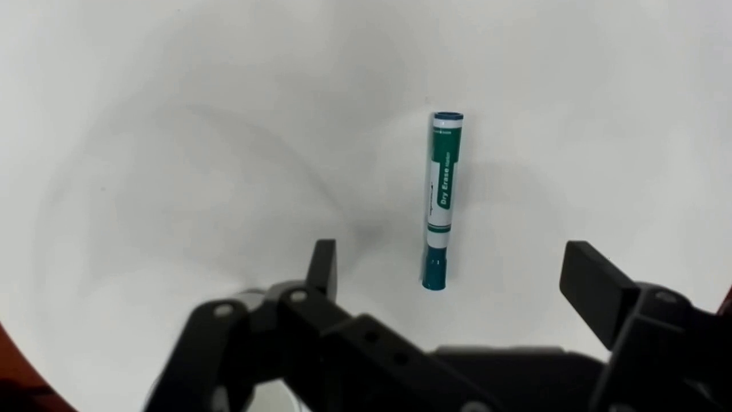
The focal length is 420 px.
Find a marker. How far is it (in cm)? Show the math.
Position in the image: (444, 194)
Edge pixels: (429, 289), (447, 112)
Apparent span = sqrt((447 - 429)**2 + (289 - 112)**2) = 178 px
Actual span ~ 13.0 cm
Depth = focal length * actual span / apparent span = 420 * 13.0 / 178 = 30.7 cm
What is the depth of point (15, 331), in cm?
32.2
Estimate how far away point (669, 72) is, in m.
0.281
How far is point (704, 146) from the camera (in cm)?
29.9
